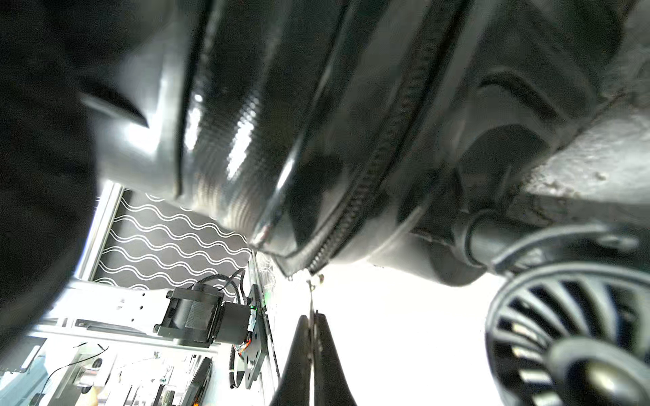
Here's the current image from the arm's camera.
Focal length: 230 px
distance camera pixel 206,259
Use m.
0.688 m
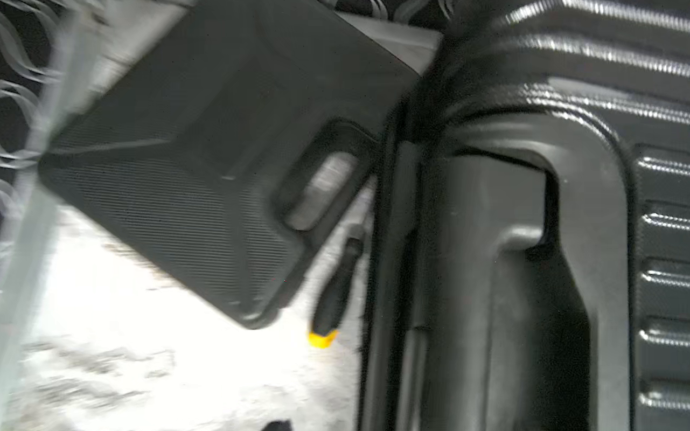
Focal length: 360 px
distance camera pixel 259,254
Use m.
0.258 m
